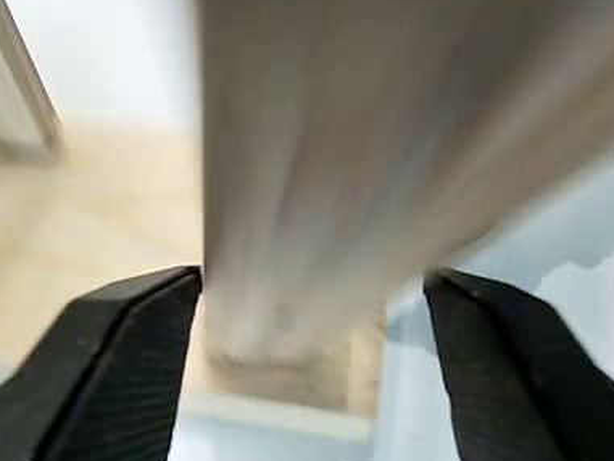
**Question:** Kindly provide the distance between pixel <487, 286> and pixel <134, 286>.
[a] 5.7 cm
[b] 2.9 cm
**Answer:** a

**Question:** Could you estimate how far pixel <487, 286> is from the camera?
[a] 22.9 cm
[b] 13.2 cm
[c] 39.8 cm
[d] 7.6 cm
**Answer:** d

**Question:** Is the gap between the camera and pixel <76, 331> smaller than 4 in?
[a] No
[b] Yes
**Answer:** b

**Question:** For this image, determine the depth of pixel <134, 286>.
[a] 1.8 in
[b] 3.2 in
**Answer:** b

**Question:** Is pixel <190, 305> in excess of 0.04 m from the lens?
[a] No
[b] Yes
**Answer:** b

